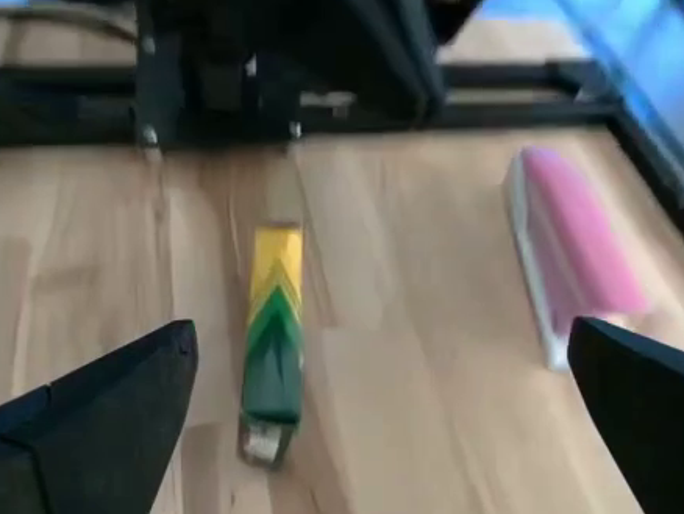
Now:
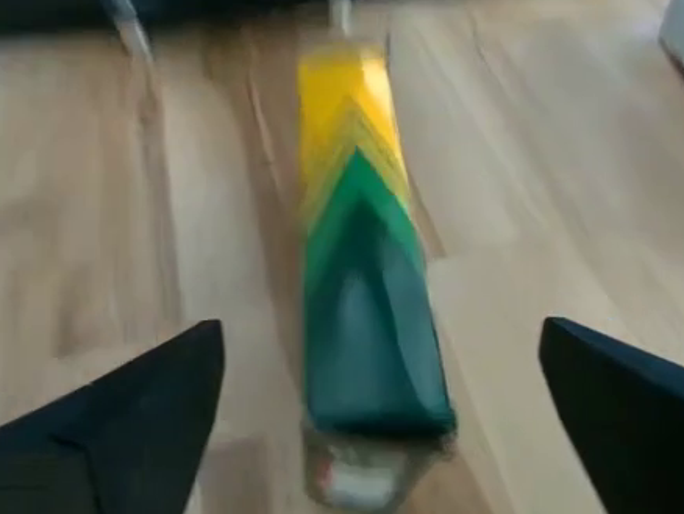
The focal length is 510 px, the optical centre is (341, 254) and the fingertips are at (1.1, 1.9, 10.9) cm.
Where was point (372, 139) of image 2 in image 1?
[287, 281]
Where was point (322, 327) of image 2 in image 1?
[251, 369]
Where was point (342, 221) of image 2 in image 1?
[267, 323]
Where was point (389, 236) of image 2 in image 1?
[286, 334]
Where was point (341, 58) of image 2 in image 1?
[279, 234]
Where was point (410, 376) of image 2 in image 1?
[287, 396]
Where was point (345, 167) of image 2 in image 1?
[271, 294]
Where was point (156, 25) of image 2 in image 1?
[170, 149]
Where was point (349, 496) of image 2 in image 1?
[256, 451]
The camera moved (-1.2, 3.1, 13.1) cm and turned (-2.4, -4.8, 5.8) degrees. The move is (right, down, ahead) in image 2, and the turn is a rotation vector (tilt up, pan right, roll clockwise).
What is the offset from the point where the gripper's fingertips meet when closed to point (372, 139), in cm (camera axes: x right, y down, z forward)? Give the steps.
Match in image 1: (287, 281)
Lens distortion: small
Without the rotation = (287, 281) rotated by (2.4, 4.8, -5.8) degrees = (332, 263)
Shift in y = 263 − 139 = 124 px
Pixels from centre = 263 − 254 = 9 px
Depth = (focal length × move down − pixels from centre × move ahead) ÷ shift = (510 × 3.1 − 9 × 13.1) ÷ 124 = (1581 − 117.9) ÷ 124 = 1463.1 ÷ 124 = 11.8 cm
Right of the camera = (x − centre x) × depth ÷ focal length = (372 − 341) × 11.8 ÷ 510 = 0.7 cm
Down from the camera = (y − centre y) × depth ÷ focal length = (139 − 254) × 11.8 ÷ 510 = -2.7 cm
Offset = (right, down, depth) − fingertips = (0.7, -2.7, 11.8) − (1.1, 1.9, 10.9) = (-0.4, -4.6, 0.9) cm
Between the fingers? no
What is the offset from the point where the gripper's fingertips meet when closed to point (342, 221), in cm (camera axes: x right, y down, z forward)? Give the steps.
Match in image 1: (267, 323)
Lens distortion: small
Without the rotation = (267, 323) rotated by (2.4, 4.8, -5.8) degrees = (317, 306)
Shift in y = 306 − 221 = 85 px
Pixels from centre = 306 − 254 = 52 px
Depth = (focal length × move down − pixels from centre × move ahead) ÷ shift = (510 × 3.1 − 52 × 13.1) ÷ 85 = (1581 − 681.2) ÷ 85 = 899.8 ÷ 85 = 10.6 cm
Right of the camera = (x − centre x) × depth ÷ focal length = (342 − 341) × 10.6 ÷ 510 = 0.0 cm
Down from the camera = (y − centre y) × depth ÷ focal length = (221 − 254) × 10.6 ÷ 510 = -0.7 cm
Offset = (right, down, depth) − fingertips = (0.0, -0.7, 10.6) − (1.1, 1.9, 10.9) = (-1.1, -2.6, -0.3) cm
Between the fingers? no
